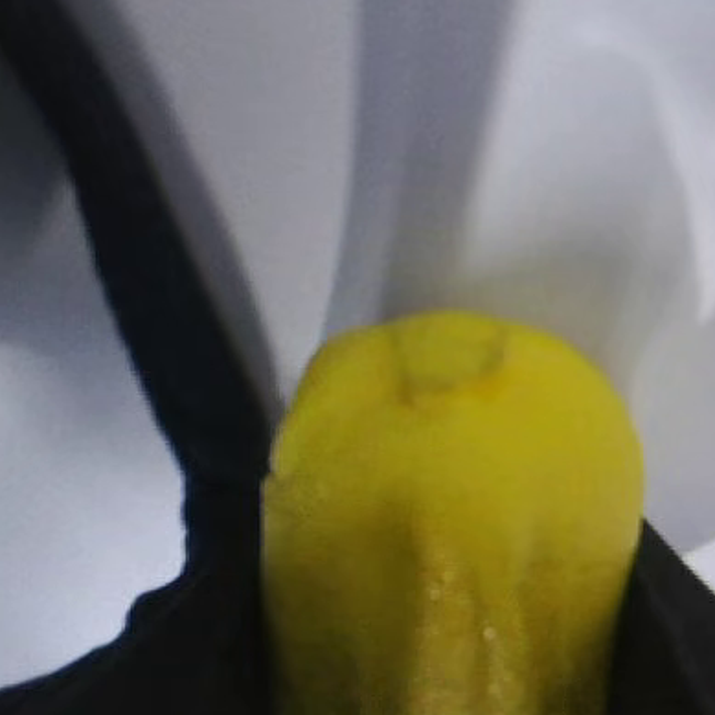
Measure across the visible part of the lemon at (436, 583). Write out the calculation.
Actual span ~ 3.9 cm
Edge pixels: (263, 583), (624, 583)
Apparent span = 624 - 263 = 361 px
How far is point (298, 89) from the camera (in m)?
0.110
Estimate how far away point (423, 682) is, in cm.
8.6
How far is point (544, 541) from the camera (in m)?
0.088
